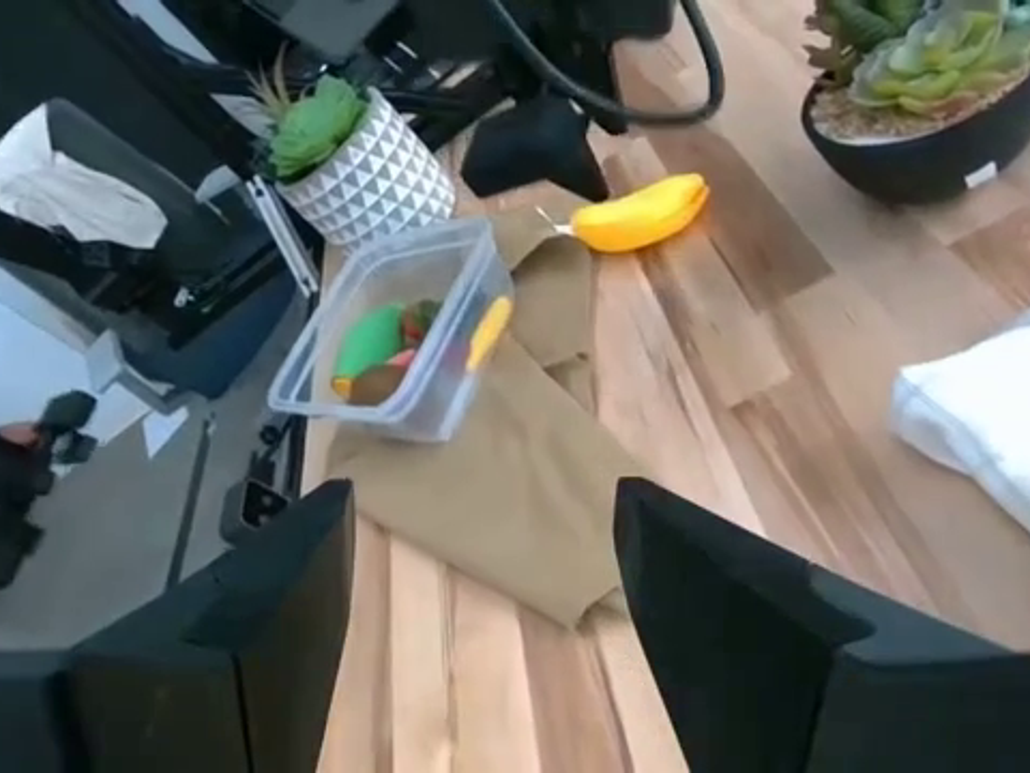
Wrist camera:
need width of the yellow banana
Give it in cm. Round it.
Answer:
4
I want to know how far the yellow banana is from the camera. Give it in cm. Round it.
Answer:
46
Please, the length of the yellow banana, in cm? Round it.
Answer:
9
